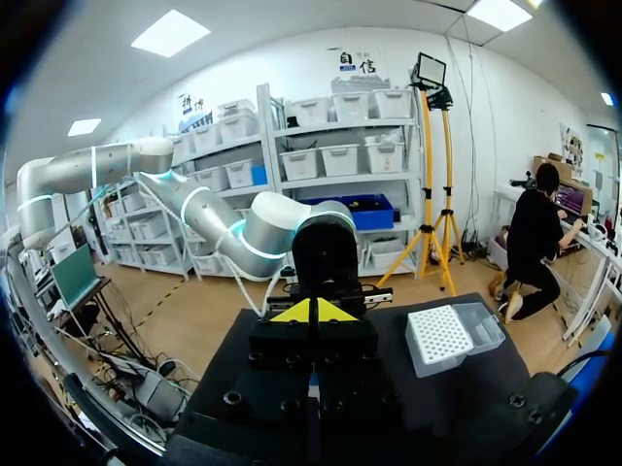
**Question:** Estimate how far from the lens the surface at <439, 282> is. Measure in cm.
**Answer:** 156.0 cm

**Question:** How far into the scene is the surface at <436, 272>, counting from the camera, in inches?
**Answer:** 67.2 in

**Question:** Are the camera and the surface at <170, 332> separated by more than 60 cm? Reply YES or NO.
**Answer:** YES

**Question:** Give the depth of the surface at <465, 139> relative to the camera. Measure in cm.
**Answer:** 161.1 cm

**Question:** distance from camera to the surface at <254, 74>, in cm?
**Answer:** 170.6 cm

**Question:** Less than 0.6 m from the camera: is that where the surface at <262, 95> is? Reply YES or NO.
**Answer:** NO

